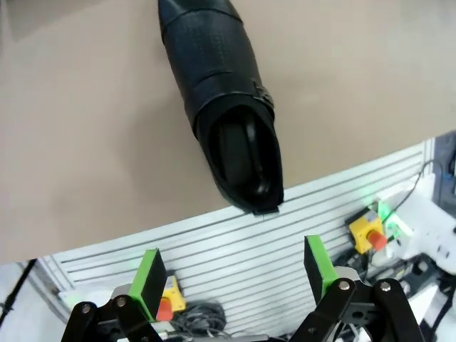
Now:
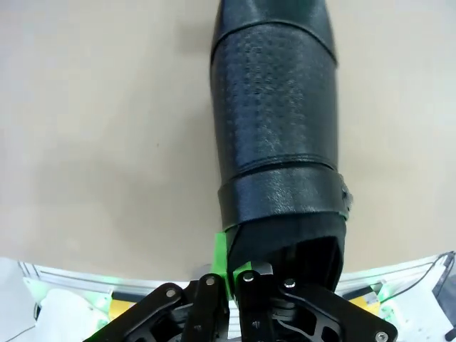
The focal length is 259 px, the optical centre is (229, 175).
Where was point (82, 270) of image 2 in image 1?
[111, 236]
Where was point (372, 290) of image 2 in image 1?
[370, 209]
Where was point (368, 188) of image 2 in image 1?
[305, 99]
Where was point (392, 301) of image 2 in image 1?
[394, 216]
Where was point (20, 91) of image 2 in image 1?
[38, 104]
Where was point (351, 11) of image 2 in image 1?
out of view
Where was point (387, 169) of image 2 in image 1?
[316, 81]
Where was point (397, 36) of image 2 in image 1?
out of view
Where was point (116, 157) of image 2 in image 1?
[119, 127]
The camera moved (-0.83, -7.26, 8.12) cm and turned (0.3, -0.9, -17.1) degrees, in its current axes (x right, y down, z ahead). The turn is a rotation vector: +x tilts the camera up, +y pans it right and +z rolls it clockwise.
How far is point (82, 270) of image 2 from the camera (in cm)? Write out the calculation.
Same point in image 1: (111, 236)
Lens distortion: too large to triangulate
Estimated depth ≈ 24.5 cm
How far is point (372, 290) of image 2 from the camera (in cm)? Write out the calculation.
Same point in image 1: (370, 209)
Lens distortion: too large to triangulate
Estimated depth ≈ 48.0 cm
